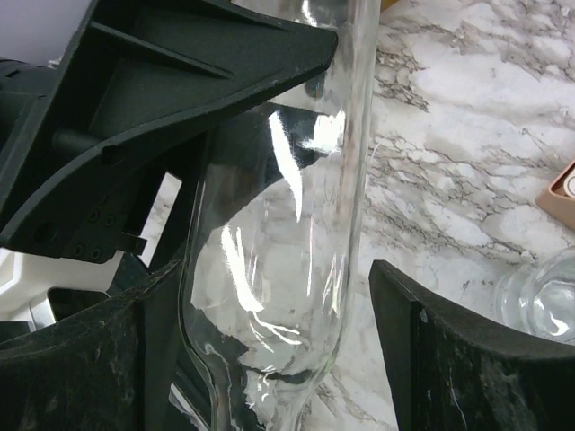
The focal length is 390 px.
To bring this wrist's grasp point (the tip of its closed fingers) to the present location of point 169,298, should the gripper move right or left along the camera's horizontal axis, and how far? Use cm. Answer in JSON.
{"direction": "left", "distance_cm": 3.5}

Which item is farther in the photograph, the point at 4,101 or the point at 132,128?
the point at 4,101

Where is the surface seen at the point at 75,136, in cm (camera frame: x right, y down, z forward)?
(-6.9, -2.6, 12.8)

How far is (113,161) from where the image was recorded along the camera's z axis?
127 mm

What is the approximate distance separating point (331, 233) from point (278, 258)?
2.0 centimetres

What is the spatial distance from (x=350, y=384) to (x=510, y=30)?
440 millimetres

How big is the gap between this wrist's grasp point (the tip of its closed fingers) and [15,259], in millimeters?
104

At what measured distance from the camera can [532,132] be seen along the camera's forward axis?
1.349 ft

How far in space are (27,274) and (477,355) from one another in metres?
0.164

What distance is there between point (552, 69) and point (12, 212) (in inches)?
19.95

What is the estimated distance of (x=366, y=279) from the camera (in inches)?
16.86

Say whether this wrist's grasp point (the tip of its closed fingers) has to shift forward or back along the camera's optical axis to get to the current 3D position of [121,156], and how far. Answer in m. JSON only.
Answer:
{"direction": "back", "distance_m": 0.022}

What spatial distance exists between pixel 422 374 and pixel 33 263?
150 mm

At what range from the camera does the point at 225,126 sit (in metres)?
0.150

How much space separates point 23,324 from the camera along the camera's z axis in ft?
0.524

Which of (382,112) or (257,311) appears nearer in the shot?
(257,311)

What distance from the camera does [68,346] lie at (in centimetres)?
7.1

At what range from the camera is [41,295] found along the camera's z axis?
16.5cm

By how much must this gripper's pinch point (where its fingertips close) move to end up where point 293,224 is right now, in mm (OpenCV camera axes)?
(4, -17, -14)

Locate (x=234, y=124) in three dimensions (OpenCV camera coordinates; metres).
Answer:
(-0.020, -0.034, 0.148)

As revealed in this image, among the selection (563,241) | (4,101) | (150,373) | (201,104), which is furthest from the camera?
(563,241)

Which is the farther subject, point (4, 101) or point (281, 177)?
point (4, 101)

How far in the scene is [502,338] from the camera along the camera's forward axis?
0.072 meters

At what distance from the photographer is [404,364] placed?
4.08 inches

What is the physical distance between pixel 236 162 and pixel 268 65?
0.117 feet

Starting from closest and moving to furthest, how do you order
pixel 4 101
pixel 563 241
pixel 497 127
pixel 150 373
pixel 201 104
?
pixel 150 373
pixel 201 104
pixel 4 101
pixel 563 241
pixel 497 127

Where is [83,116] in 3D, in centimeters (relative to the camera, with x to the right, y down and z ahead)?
(-6.9, -3.4, 13.3)
